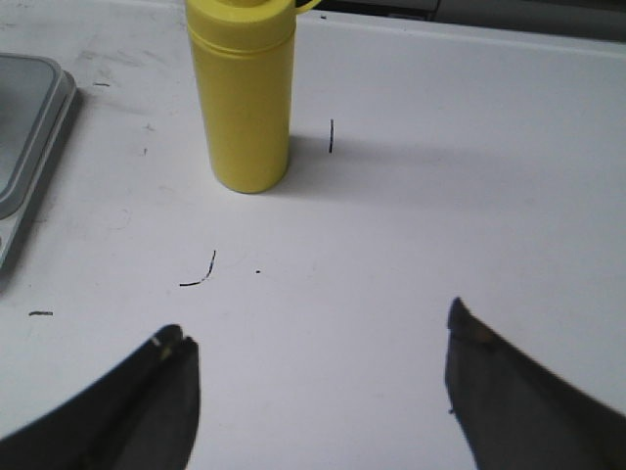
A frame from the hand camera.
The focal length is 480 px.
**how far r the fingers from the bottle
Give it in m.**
0.196m

